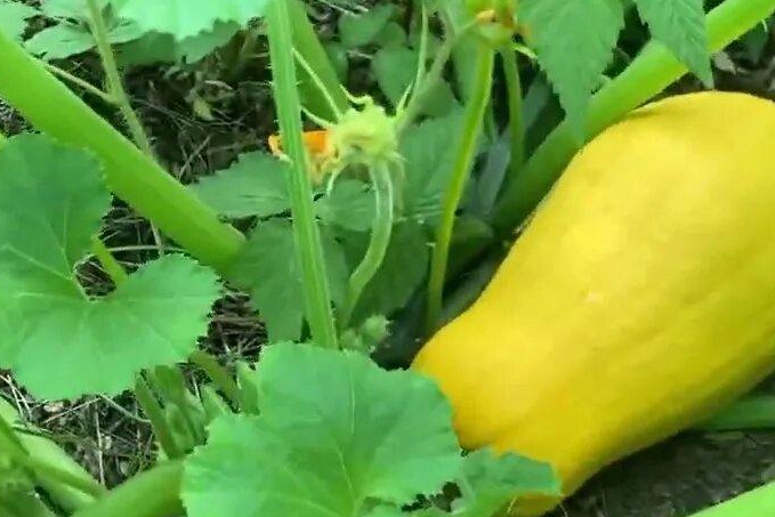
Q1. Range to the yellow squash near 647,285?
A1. 1156 mm

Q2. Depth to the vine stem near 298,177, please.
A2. 941 mm

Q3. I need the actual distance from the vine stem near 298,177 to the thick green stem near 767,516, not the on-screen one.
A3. 242 mm

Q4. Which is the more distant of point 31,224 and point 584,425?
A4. point 584,425

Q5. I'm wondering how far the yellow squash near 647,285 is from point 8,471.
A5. 345 mm

